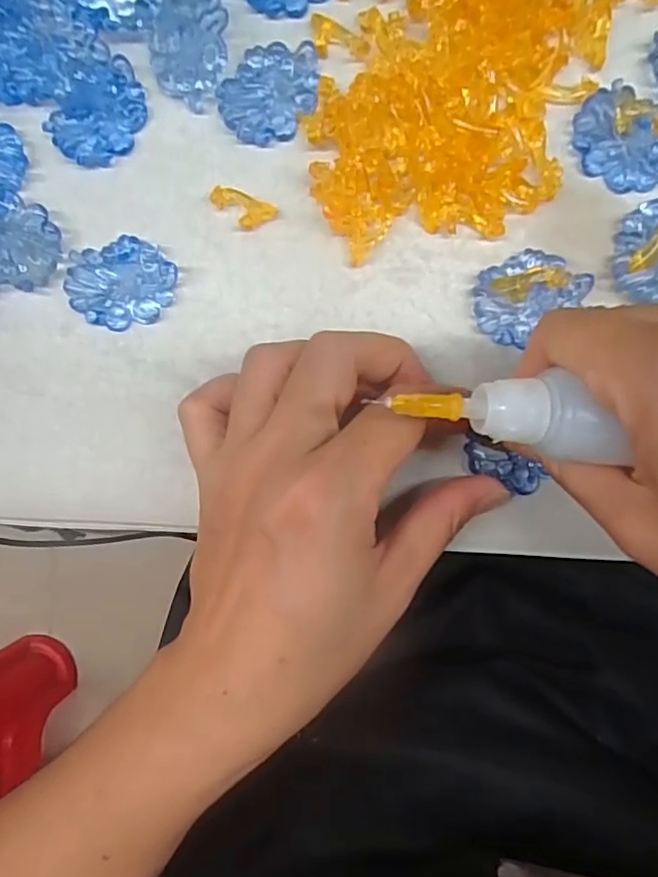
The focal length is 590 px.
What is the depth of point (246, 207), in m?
0.20
